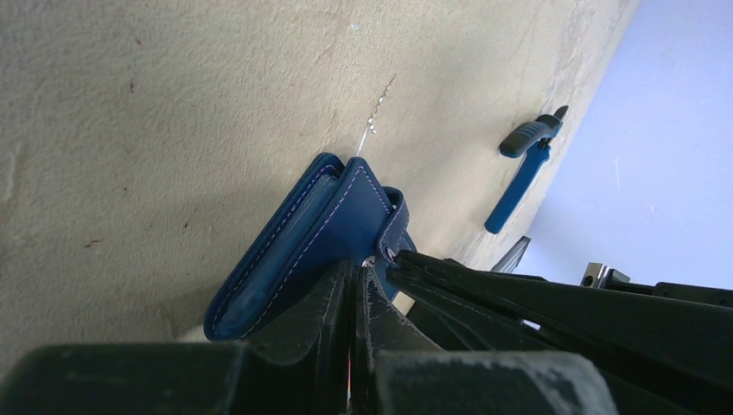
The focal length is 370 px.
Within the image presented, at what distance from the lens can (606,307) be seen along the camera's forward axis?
119mm

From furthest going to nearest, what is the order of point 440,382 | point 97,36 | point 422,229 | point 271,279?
point 422,229 > point 271,279 > point 97,36 > point 440,382

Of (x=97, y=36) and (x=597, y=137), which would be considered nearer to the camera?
(x=97, y=36)

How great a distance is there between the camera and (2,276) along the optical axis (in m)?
0.072

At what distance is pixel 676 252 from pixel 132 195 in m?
0.809

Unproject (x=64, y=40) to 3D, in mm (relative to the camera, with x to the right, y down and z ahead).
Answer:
(-53, -29, 64)

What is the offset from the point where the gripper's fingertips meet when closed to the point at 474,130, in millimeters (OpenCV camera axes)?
(75, -76, 97)

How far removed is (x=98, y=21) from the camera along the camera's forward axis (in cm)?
6.6

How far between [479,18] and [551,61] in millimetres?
176

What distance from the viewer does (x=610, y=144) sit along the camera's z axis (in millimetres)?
665

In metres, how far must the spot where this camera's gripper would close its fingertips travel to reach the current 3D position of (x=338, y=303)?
0.046

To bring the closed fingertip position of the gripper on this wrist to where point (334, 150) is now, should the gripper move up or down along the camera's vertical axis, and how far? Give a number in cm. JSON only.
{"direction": "up", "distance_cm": 4.6}

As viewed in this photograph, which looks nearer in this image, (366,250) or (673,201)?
(366,250)

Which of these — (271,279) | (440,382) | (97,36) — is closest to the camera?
(440,382)

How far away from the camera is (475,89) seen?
216 mm

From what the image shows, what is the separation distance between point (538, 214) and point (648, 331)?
28.20 inches

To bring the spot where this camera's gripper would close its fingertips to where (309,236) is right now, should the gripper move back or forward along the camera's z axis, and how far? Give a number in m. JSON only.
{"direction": "back", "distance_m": 0.021}

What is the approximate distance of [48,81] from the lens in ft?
0.212

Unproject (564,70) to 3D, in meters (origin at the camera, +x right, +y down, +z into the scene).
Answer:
(0.197, -0.141, 0.377)

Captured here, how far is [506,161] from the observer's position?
1.159 feet

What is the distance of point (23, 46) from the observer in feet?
0.198

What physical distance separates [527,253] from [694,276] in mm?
277

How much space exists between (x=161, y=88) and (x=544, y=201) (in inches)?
30.97

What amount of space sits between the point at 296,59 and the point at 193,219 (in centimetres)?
5.3

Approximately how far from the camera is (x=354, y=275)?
0.469 feet

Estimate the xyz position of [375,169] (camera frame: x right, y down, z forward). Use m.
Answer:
(0.002, -0.017, 0.167)

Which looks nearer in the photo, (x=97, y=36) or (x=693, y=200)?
(x=97, y=36)
